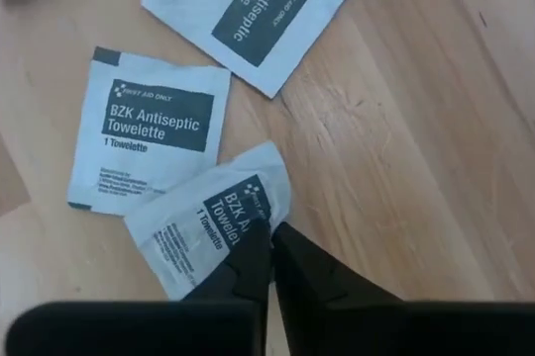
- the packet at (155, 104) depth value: 3.5 in
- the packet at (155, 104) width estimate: 1.5 in
